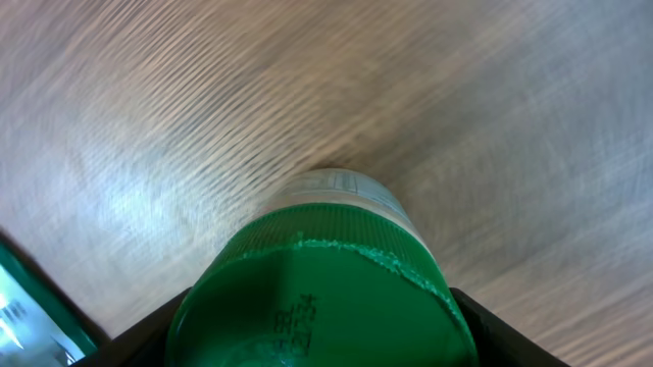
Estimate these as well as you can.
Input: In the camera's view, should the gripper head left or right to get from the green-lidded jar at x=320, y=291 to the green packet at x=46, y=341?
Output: Left
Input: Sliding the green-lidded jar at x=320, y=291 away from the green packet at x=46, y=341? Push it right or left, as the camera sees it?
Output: Right
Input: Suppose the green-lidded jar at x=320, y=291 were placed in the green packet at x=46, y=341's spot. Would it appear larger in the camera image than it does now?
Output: No
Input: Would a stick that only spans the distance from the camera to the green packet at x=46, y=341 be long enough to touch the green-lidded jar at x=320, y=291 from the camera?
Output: Yes
